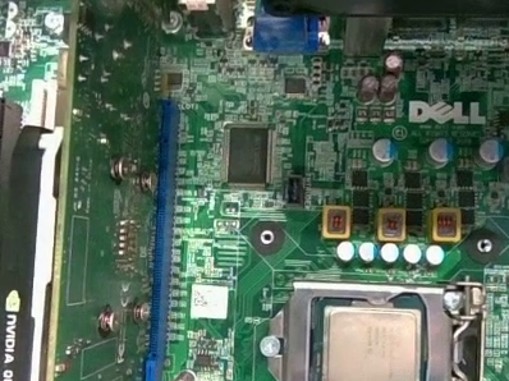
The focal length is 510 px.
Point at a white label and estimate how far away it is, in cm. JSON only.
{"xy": [209, 299], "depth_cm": 18.0}
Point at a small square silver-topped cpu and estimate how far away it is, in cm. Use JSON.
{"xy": [371, 342], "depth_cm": 17.0}
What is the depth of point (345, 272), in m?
0.177
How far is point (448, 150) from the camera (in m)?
0.168
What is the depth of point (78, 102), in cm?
11.6
